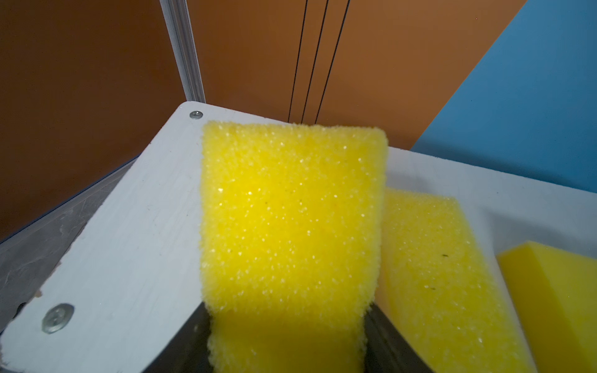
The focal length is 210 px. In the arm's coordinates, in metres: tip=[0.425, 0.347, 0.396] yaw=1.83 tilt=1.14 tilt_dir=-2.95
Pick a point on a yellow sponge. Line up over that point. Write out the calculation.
Yellow sponge: at (290, 219)
Where the gripper would land: (286, 313)
Error right in the picture ≈ -0.008 m
Error up in the picture ≈ 0.014 m
Picture right, in the arm's axes = (cos(yaw), sin(yaw)) = (cos(1.83), sin(1.83)) = (-0.256, 0.967)
Picture up, in the arm's axes = (-sin(yaw), cos(yaw)) = (-0.967, -0.256)
Move = error right × picture right + error up × picture up = -0.008 × (-0.256, 0.967) + 0.014 × (-0.967, -0.256) = (-0.011, -0.011) m
New position = tip + move = (0.425, 0.347) + (-0.011, -0.011) = (0.414, 0.336) m
Distance to move = √((-0.011)² + (-0.011)²) = 0.016 m
Lined up before the move (within 0.02 m)? 0.016 < 0.02, so yes
